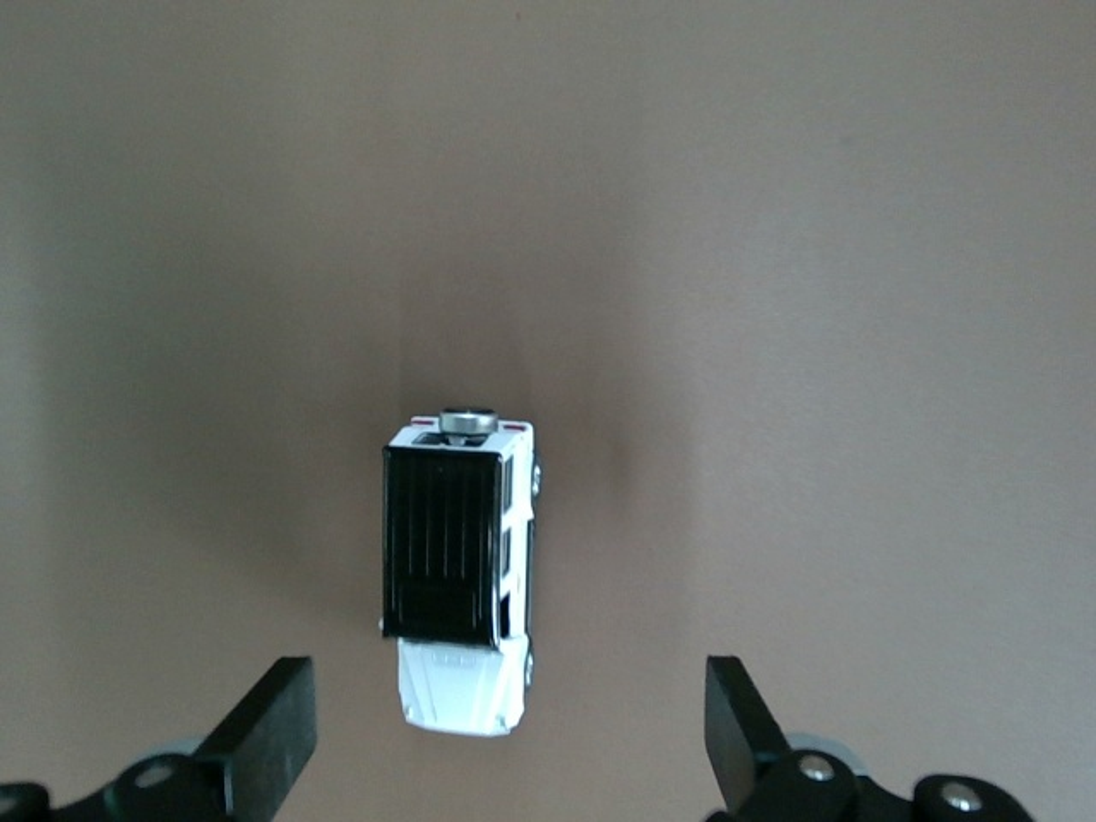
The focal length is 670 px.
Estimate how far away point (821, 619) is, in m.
0.262
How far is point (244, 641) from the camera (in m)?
0.299
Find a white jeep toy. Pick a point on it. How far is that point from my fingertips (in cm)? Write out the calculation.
Where the fingertips would meet: pixel (511, 669), depth ≈ 16.4 cm
White jeep toy: pixel (463, 470), depth ≈ 22.7 cm
Ahead = object depth − fingertip depth = 22.7 − 16.4 = 6.3 cm
Right of the fingertips ≈ -2.0 cm
Down from the fingertips ≈ -4.5 cm
Total distance = √(ahead² + right² + down²) = √(6.3² + (-2.0)² + (-4.5)²) = 8.0 cm
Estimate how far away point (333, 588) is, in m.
0.290
